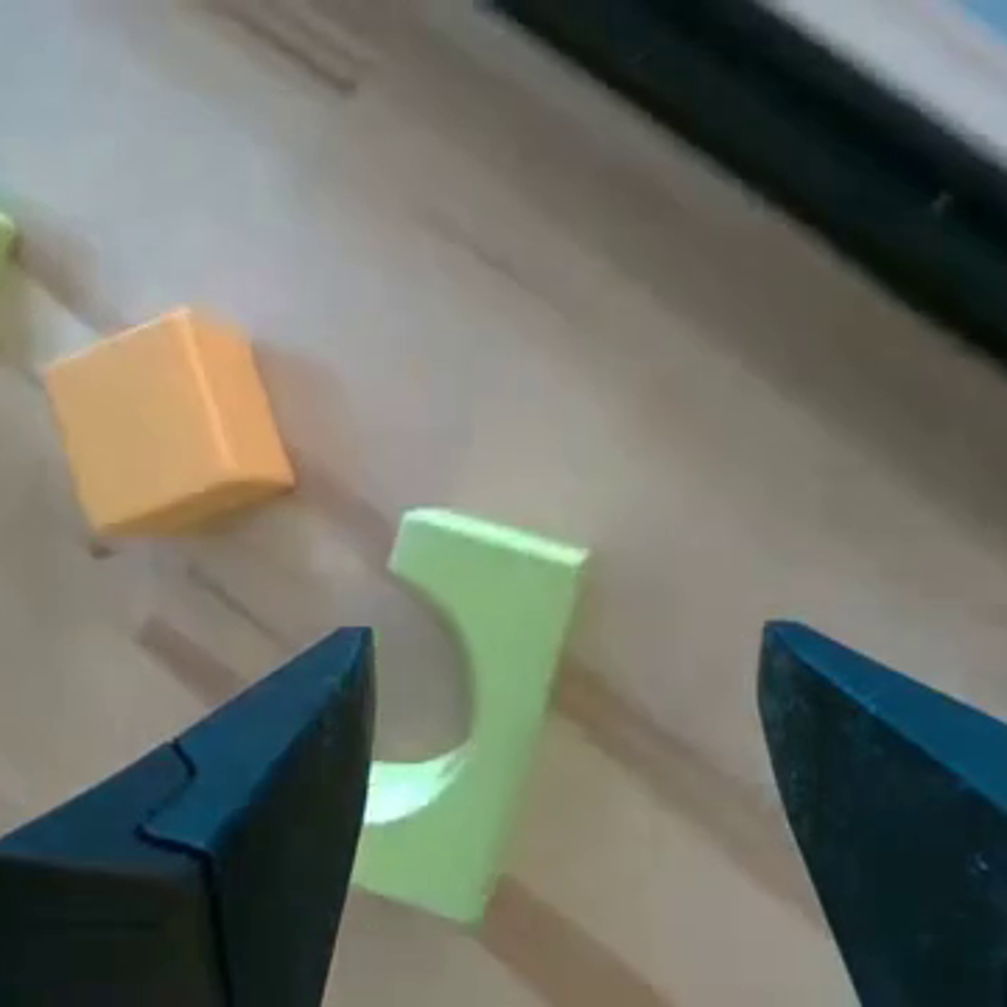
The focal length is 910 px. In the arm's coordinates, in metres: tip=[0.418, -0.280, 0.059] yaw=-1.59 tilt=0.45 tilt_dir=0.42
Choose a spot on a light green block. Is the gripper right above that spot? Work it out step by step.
Light green block: at (493, 572)
Going straight down, the gripper lands at: (611, 618)
Offset right in the picture ~ -0.015 m
Offset up in the picture ~ 0.010 m
Picture right, in the arm's axes = (cos(yaw), sin(yaw)) = (cos(-1.59), sin(-1.59)) = (-0.019, -1.000)
Picture up, in the arm's axes = (-sin(yaw), cos(yaw)) = (1.000, -0.019)
Move = offset right * picture right + offset up * picture up = -0.015 * (-0.019, -1.000) + 0.010 * (1.000, -0.019) = (0.010, 0.015) m
New position = tip + move = (0.418, -0.280) + (0.010, 0.015) = (0.428, -0.265) m
Distance to move = sqrt(0.010**2 + 0.015**2) = 0.018 m
Lined up (within 0.02 m)? 0.018 < 0.02, so yes
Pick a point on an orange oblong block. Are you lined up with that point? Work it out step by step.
Orange oblong block: at (158, 395)
Going straight down, the gripper lands at: (611, 618)
Offset right in the picture ~ -0.072 m
Offset up in the picture ~ 0.039 m
Picture right, in the arm's axes = (cos(yaw), sin(yaw)) = (cos(-1.59), sin(-1.59)) = (-0.019, -1.000)
Picture up, in the arm's axes = (-sin(yaw), cos(yaw)) = (1.000, -0.019)
Move = offset right * picture right + offset up * picture up = -0.072 * (-0.019, -1.000) + 0.039 * (1.000, -0.019) = (0.040, 0.071) m
New position = tip + move = (0.418, -0.280) + (0.040, 0.071) = (0.458, -0.209) m
Distance to move = sqrt(0.040**2 + 0.071**2) = 0.081 m
Lined up (within 0.02 m)? 0.081 >= 0.02, so no
